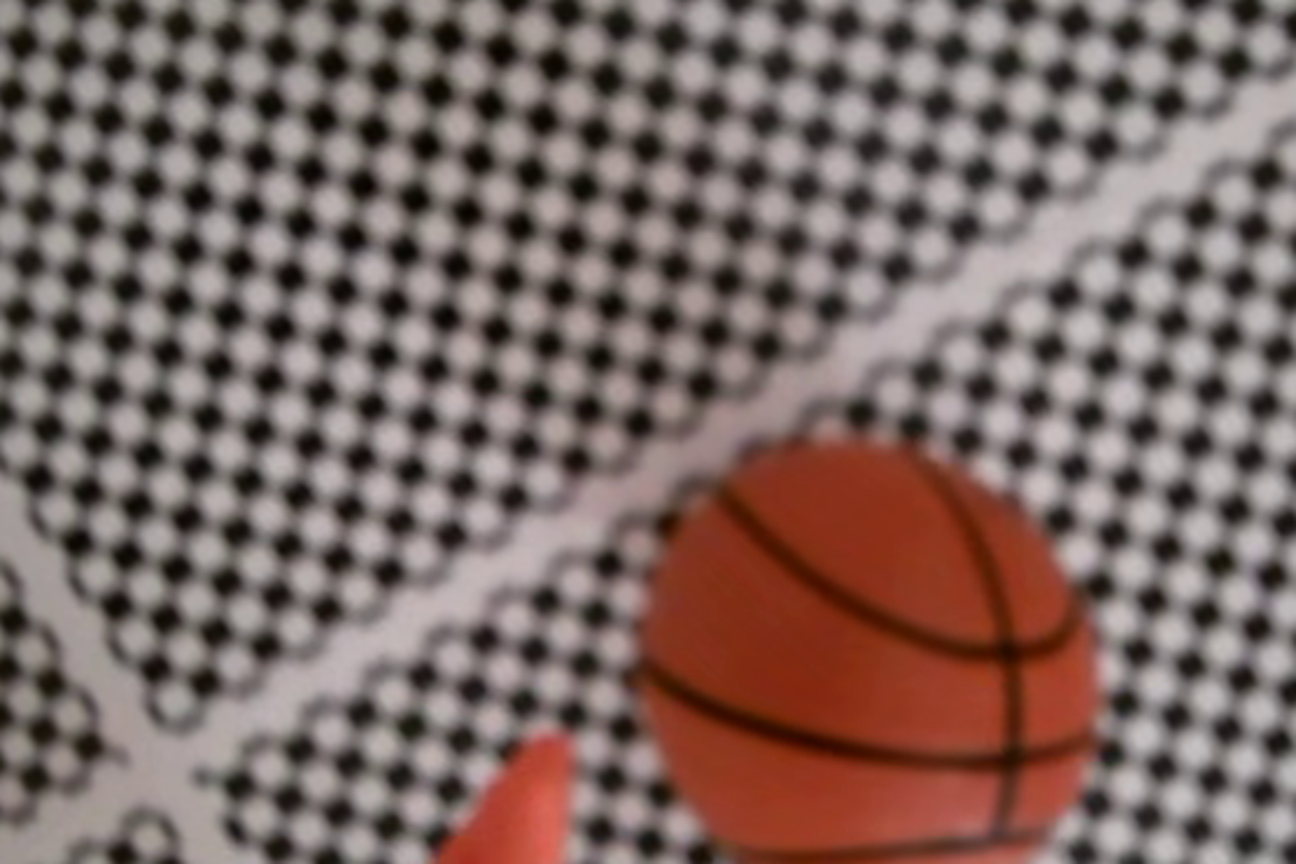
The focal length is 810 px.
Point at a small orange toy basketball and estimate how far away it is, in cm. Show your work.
Pixel: (872, 660)
Edge pixels: (644, 650), (1095, 703)
Apparent size = √((1095 − 644)² + (703 − 650)²) = 454 px
Physical size ≈ 4.9 cm
Distance from the camera = focal length × physical size ÷ apparent size = 810 × 4.9 ÷ 454 = 8.7 cm
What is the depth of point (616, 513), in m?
0.136
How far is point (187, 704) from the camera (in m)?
0.140
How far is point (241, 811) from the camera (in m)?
0.141
